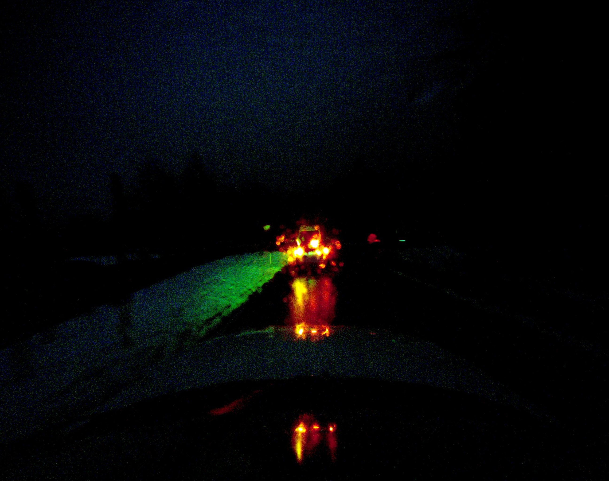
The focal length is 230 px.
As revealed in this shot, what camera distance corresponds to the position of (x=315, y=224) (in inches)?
757

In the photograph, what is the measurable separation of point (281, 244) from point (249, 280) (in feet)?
53.0

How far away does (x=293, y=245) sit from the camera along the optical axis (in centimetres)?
1115

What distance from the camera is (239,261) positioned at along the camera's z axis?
1332 centimetres

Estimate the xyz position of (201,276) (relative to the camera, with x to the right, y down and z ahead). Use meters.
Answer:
(-3.75, 1.30, 7.97)

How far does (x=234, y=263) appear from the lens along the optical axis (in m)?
12.1

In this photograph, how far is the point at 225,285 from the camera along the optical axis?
6661mm

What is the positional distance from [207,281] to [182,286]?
0.93 m

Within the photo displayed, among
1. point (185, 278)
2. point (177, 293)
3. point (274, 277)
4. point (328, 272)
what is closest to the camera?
point (177, 293)

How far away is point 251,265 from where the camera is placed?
37.3 ft

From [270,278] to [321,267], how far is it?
3.25 metres

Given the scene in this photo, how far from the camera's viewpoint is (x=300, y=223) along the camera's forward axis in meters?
19.1

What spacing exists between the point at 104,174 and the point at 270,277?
21.5 ft

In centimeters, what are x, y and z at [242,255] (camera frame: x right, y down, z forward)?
(-501, 122, 1732)

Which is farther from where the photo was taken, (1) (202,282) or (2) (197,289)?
(1) (202,282)

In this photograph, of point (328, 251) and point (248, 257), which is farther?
point (248, 257)

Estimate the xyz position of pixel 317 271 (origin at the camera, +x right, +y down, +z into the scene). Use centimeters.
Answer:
(42, 153, 1082)

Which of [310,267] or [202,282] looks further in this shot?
[310,267]

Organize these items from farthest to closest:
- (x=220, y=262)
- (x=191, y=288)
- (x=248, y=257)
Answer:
(x=248, y=257) > (x=220, y=262) > (x=191, y=288)

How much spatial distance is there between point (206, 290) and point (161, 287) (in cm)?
148

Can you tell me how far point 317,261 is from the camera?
11050 millimetres

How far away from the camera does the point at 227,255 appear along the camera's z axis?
1681 centimetres

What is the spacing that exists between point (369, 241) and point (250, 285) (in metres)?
25.8
